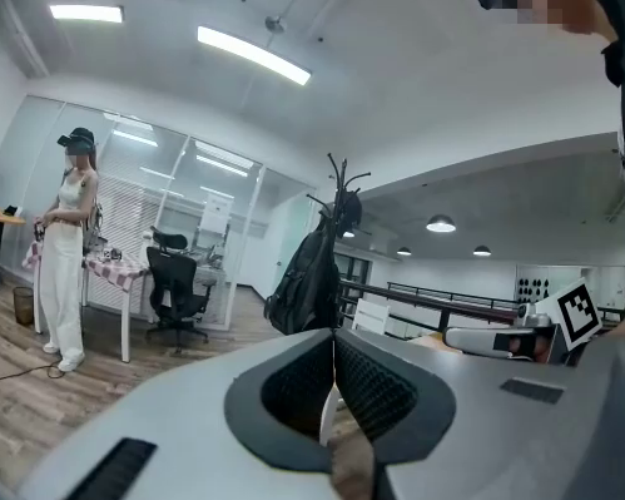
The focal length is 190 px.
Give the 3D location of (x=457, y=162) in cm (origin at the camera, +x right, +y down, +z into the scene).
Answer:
(121.8, -73.6, 122.7)

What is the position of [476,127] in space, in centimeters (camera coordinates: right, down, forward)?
(140.9, -106.3, 109.3)

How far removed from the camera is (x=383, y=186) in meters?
2.020

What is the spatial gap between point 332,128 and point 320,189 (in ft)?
3.316

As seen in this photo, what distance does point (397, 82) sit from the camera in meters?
1.687

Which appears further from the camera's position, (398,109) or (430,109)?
(398,109)

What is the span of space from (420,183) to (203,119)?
9.258 ft

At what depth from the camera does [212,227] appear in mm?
2233

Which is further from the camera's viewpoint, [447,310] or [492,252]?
[492,252]

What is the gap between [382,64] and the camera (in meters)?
1.547

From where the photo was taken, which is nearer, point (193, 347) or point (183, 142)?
point (193, 347)

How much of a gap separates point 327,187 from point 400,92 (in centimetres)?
174.4

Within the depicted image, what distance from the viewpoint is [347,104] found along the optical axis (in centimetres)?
218.6

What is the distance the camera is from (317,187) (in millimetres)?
2909

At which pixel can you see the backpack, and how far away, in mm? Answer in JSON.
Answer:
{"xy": [306, 281], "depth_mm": 798}

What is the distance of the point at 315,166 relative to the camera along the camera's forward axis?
9.335 ft

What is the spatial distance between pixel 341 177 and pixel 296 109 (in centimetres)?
217.4

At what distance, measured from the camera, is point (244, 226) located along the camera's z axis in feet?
7.969
